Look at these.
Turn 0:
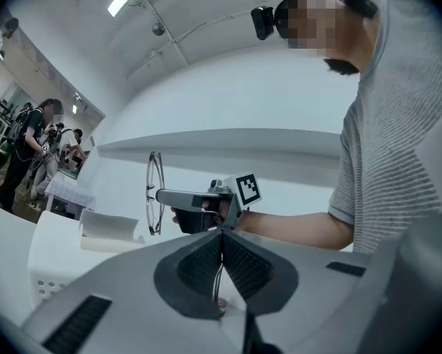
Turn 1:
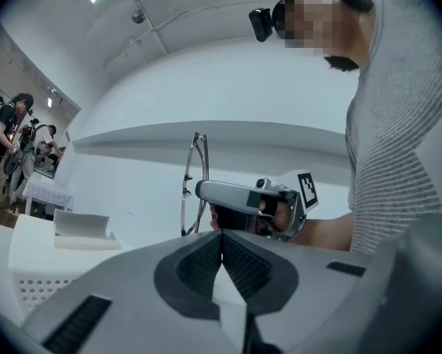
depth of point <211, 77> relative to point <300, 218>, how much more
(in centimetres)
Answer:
44.7 cm
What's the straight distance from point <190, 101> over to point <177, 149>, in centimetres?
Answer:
27.6 cm
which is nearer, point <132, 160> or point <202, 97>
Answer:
point <202, 97>
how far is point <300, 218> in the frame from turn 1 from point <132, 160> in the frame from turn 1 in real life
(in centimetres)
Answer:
95.5 cm
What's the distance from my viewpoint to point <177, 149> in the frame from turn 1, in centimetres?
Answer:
64.7 cm
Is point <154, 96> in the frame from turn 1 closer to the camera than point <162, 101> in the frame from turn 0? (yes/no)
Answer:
yes
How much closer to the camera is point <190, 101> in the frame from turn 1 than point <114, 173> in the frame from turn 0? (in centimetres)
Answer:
54.9 cm
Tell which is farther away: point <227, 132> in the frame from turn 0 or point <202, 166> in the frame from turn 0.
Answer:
point <202, 166> in the frame from turn 0
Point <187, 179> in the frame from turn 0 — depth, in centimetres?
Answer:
66.3 cm
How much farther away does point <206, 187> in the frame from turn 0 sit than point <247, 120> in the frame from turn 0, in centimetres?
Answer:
12.1 cm
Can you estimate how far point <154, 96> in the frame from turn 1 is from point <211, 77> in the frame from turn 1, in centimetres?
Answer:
42.4 cm
